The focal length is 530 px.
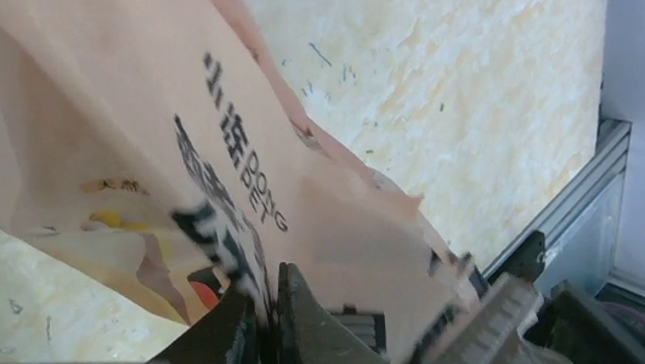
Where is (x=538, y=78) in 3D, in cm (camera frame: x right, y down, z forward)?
(20.6, -9.9, 53.2)

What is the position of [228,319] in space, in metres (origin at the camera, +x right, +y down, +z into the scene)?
(-0.018, 0.026, 0.098)

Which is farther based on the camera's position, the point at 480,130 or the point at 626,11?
the point at 626,11

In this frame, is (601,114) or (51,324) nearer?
(51,324)

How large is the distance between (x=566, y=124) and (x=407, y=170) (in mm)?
269

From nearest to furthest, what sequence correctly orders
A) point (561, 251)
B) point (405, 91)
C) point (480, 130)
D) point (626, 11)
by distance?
point (405, 91) < point (480, 130) < point (626, 11) < point (561, 251)

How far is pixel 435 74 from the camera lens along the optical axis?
1.382ft

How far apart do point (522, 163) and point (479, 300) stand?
1.229 ft

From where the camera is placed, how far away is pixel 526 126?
54.9 cm

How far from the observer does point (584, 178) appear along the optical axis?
0.69m

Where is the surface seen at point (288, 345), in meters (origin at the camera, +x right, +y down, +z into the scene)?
(-0.006, 0.028, 0.089)

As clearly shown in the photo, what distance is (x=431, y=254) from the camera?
21.0 centimetres

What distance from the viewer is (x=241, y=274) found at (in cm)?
11.3

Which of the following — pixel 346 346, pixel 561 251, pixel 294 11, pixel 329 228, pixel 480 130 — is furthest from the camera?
pixel 561 251

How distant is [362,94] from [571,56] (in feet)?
0.99

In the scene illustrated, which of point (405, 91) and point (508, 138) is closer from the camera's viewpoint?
point (405, 91)

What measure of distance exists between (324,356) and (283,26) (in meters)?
0.26

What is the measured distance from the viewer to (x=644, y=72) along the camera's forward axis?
0.68 meters

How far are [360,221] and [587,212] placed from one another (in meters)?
0.63

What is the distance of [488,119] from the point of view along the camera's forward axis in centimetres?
49.4

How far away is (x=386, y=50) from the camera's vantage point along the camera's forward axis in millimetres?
375

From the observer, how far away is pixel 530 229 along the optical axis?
63.9 centimetres
